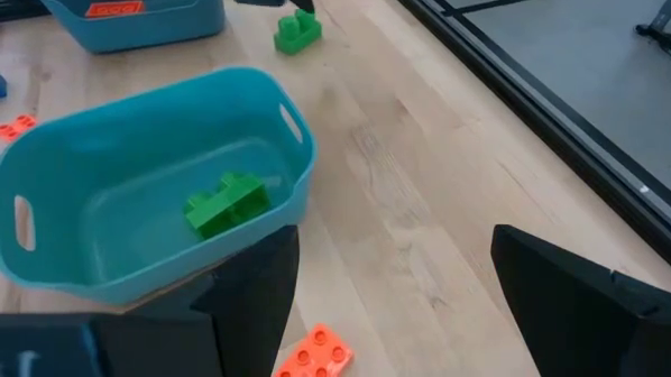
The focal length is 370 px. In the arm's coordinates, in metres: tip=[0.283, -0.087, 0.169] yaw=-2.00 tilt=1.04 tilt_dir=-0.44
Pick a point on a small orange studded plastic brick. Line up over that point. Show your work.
Small orange studded plastic brick: at (322, 355)
Spot straight below the gripper: (372, 369)
Gap right in the picture ≈ -0.034 m
Gap up in the picture ≈ 0.004 m
Picture right, in the arm's axes = (cos(yaw), sin(yaw)) = (cos(-2.00), sin(-2.00)) = (-0.416, -0.909)
Picture up, in the arm's axes = (-sin(yaw), cos(yaw)) = (0.909, -0.416)
Move = gap right * picture right + gap up * picture up = -0.034 * (-0.416, -0.909) + 0.004 * (0.909, -0.416) = (0.018, 0.029) m
Goal = tip + move = (0.283, -0.087) + (0.018, 0.029) = (0.301, -0.058) m
Length of the move = sqrt(0.018^2 + 0.029^2) = 0.034 m
Already lined up (within 0.02 m)? 0.034 >= 0.02, so no
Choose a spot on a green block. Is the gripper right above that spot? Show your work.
Green block: at (300, 27)
Spot straight below the gripper: (372, 369)
Gap right in the picture ≈ -0.087 m
Gap up in the picture ≈ 0.389 m
Picture right, in the arm's axes = (cos(yaw), sin(yaw)) = (cos(-2.00), sin(-2.00)) = (-0.416, -0.909)
Picture up, in the arm's axes = (-sin(yaw), cos(yaw)) = (0.909, -0.416)
Move = gap right * picture right + gap up * picture up = -0.087 * (-0.416, -0.909) + 0.389 * (0.909, -0.416) = (0.390, -0.083) m
Goal = tip + move = (0.283, -0.087) + (0.390, -0.083) = (0.673, -0.170) m
Length of the move = sqrt(0.390^2 + (-0.083)^2) = 0.399 m
Lined up (within 0.02 m)? 0.399 >= 0.02, so no
